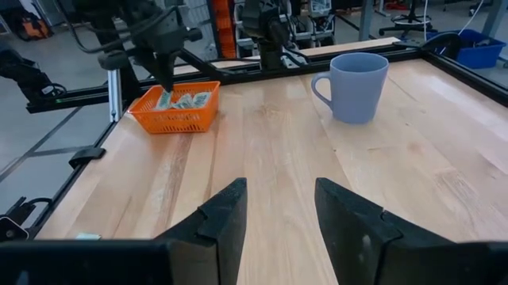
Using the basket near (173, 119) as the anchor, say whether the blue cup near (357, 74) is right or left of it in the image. Right
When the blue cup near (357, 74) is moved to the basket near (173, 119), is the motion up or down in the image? Down
